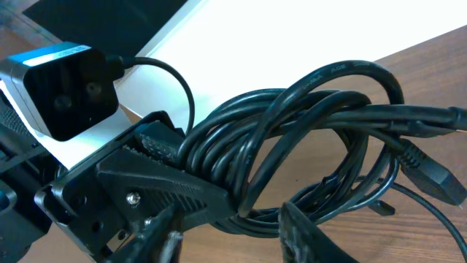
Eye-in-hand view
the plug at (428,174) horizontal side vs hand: right
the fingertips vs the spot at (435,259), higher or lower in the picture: higher
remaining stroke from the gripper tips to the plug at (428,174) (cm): 2.5
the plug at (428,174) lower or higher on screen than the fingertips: higher
